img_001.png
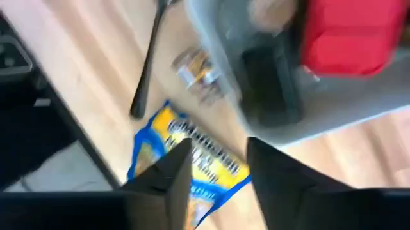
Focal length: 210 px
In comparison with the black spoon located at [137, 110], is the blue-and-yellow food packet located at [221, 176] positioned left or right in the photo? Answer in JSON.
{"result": "right"}
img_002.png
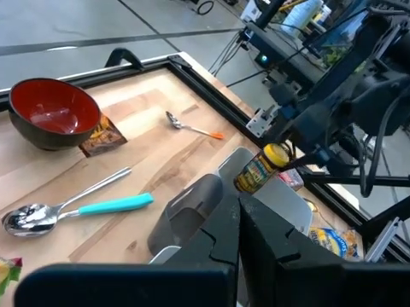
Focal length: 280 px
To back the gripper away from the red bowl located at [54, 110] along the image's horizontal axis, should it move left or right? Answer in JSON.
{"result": "right"}
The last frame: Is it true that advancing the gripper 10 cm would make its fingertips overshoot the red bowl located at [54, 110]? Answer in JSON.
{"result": false}
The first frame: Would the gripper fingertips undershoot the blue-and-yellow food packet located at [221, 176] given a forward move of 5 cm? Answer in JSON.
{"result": true}
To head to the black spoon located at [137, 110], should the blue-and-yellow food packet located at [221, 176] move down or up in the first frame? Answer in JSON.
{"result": "up"}
